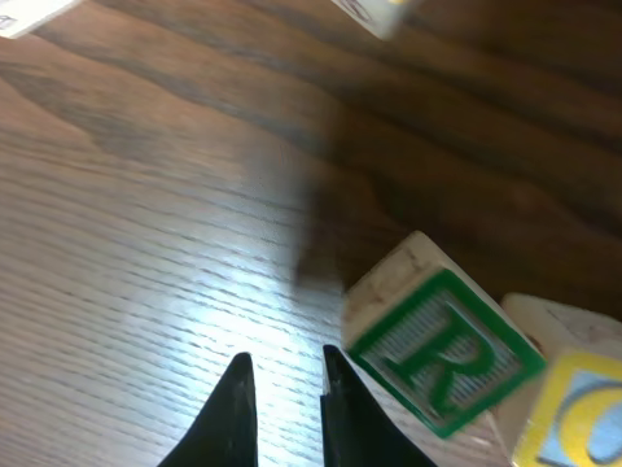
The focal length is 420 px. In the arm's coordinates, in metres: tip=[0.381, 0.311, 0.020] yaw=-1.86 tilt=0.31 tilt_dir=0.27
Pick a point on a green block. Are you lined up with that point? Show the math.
Green block: pixel (443, 352)
Where the gripper would land: (290, 336)
Error right in the picture ≈ 0.035 m
Error up in the picture ≈ 0.012 m (measured in the arm's xy plane; from this camera angle, the point appears below the landing spot)
Picture right, in the arm's axes = (cos(yaw), sin(yaw)) = (cos(-1.86), sin(-1.86)) = (-0.285, -0.958)
Picture up, in the arm's axes = (-sin(yaw), cos(yaw)) = (0.958, -0.285)
Move = error right * picture right + error up * picture up = 0.035 * (-0.285, -0.958) + 0.012 * (0.958, -0.285) = (0.002, -0.037) m
Target = tip + move = (0.381, 0.311) + (0.002, -0.037) = (0.383, 0.274) m
Distance to move = sqrt(0.002^2 + (-0.037)^2) = 0.037 m
Lined up (within 0.02 m)? 0.037 >= 0.02, so no
